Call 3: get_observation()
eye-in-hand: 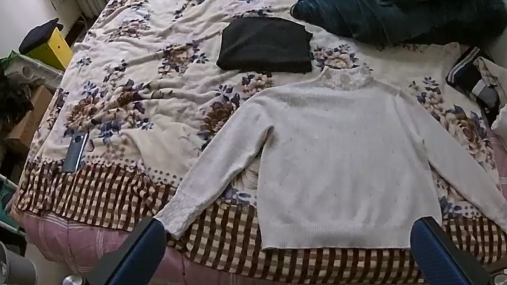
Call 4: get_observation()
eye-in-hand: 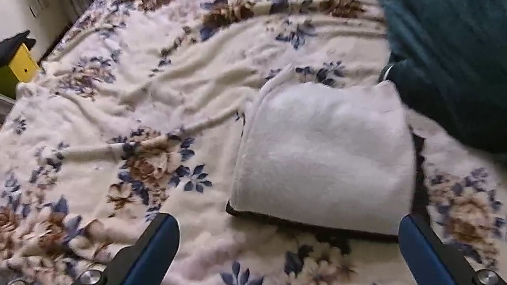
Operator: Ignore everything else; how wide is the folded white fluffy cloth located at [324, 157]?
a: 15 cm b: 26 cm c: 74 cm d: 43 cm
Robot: b
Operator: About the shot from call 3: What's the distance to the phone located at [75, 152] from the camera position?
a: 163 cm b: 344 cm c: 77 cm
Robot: c
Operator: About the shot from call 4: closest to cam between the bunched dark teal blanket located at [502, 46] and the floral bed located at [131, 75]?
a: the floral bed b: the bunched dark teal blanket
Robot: b
